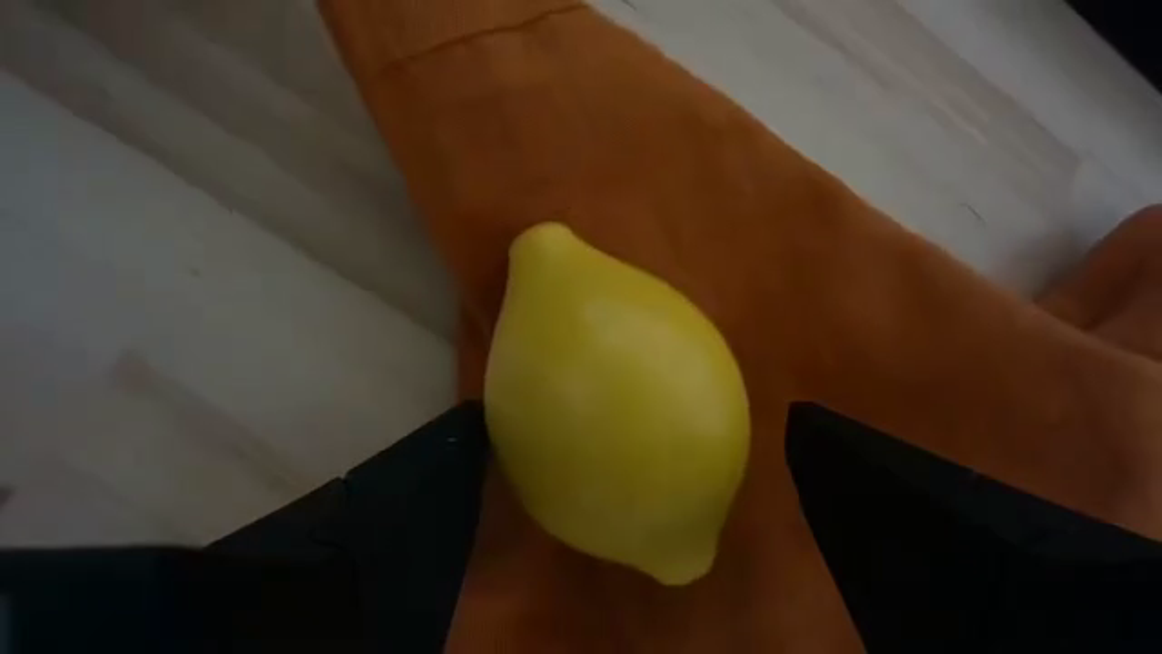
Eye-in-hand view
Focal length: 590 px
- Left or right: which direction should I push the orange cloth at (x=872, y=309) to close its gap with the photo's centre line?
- Left.
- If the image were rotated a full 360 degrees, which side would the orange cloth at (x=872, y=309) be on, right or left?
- Right.
